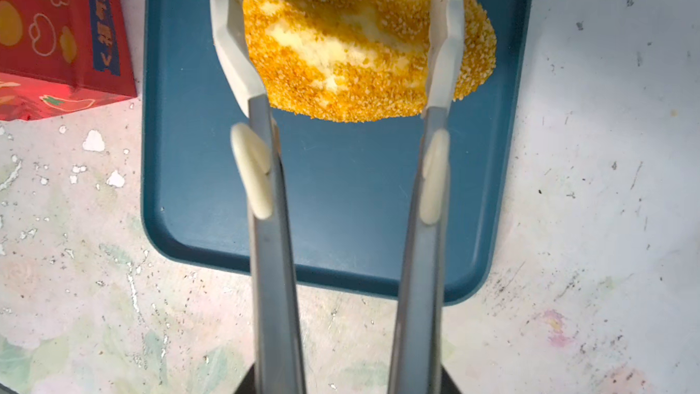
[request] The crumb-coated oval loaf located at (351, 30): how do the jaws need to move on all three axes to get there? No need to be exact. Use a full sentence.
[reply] To bring the fingertips to the crumb-coated oval loaf located at (351, 30), the gripper must move 0 inches to the right, 3 inches up and 4 inches forward.
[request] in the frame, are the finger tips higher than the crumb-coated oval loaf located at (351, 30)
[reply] No.
